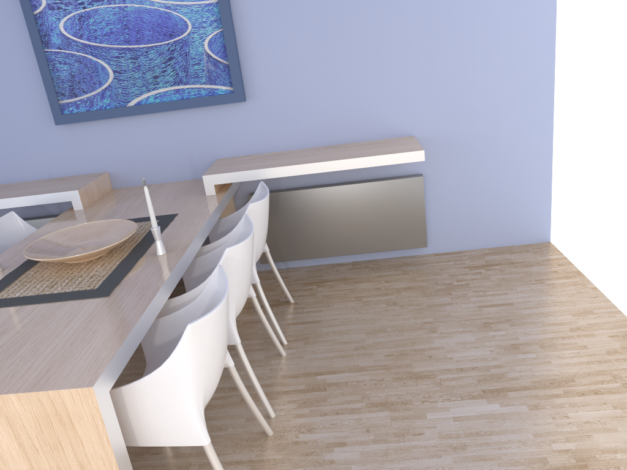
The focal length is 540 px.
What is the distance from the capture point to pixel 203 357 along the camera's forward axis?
5.49 ft

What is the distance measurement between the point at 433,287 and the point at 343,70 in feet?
4.80

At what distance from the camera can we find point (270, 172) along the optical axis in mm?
3170

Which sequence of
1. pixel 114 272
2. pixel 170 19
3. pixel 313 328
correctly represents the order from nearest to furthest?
pixel 114 272
pixel 313 328
pixel 170 19

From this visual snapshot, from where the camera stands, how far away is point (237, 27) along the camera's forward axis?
10.9ft

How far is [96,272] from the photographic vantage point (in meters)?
2.27

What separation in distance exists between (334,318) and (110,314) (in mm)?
1500

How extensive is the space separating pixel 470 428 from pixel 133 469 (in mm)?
1353

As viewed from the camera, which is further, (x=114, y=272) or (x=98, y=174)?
(x=98, y=174)

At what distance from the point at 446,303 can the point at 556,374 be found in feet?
2.66

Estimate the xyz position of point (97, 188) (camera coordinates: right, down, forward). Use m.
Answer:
(-1.40, -0.30, 3.50)

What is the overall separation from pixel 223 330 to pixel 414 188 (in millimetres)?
2109

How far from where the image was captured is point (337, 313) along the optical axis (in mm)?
3171

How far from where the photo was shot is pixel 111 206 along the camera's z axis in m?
3.28

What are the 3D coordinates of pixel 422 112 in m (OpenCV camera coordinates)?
(0.69, -0.78, 3.47)

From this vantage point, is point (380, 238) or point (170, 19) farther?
point (380, 238)

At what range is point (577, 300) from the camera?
2965 millimetres

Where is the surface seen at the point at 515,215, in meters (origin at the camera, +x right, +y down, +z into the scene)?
(1.37, -0.13, 3.68)

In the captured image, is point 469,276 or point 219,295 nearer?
point 219,295

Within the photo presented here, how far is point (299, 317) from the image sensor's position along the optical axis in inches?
125

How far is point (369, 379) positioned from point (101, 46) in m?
2.54

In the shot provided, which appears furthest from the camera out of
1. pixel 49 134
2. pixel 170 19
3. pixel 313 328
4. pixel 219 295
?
pixel 49 134

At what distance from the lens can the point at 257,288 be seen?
9.31 ft
